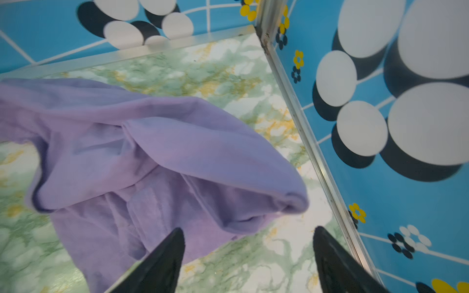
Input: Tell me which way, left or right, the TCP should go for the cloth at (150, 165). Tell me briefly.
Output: Measured against the claw, the cloth lies left.
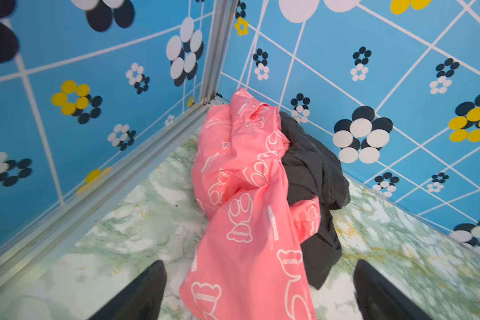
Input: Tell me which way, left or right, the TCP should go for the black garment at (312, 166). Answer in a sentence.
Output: Measured against the claw, the black garment at (312, 166) lies right.
